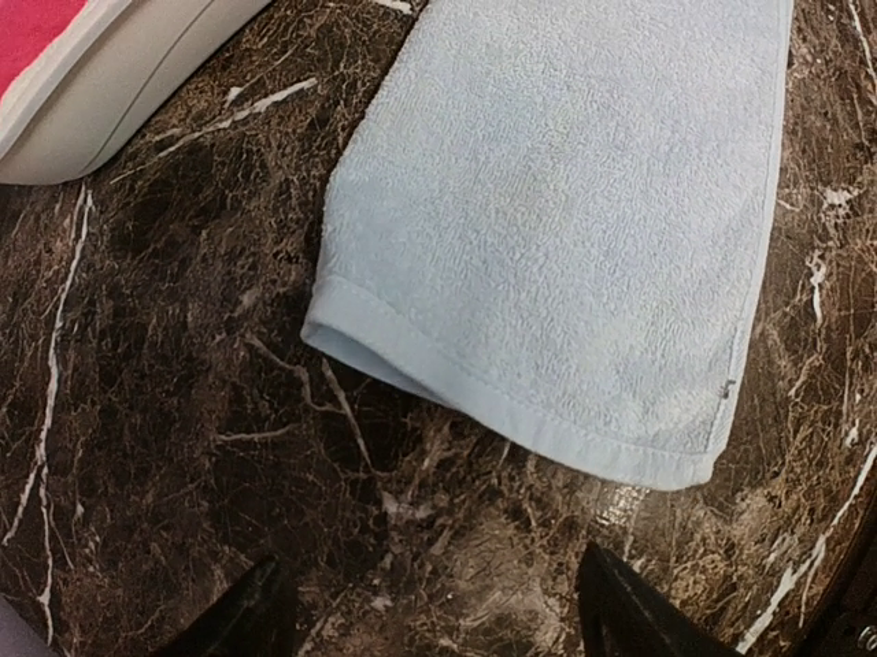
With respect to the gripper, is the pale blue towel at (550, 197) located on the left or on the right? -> right
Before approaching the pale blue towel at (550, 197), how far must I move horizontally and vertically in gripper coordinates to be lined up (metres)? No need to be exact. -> 0.04 metres to the right, then 0.06 metres up
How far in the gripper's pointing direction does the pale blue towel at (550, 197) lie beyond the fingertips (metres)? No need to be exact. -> 0.11 metres
